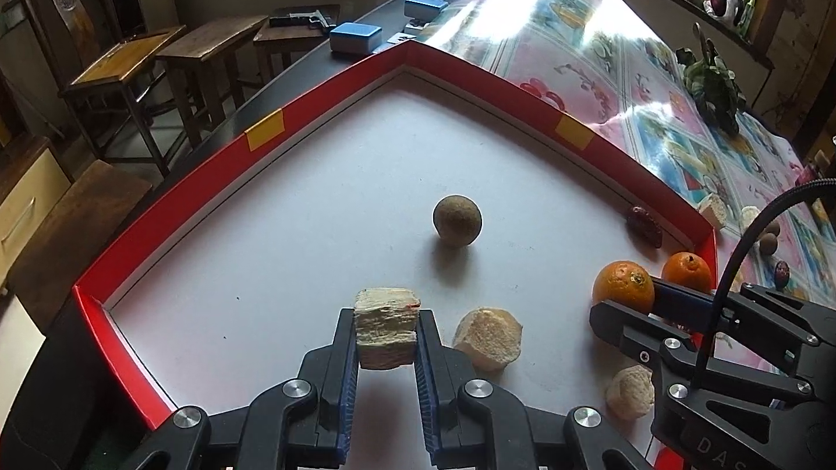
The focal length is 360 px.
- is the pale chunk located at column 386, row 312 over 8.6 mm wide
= yes
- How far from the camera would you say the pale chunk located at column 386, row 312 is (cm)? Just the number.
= 10.9
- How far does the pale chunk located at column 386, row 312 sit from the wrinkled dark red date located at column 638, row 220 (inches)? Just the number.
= 6.9
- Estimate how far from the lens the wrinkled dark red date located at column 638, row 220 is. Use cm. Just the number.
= 18.2
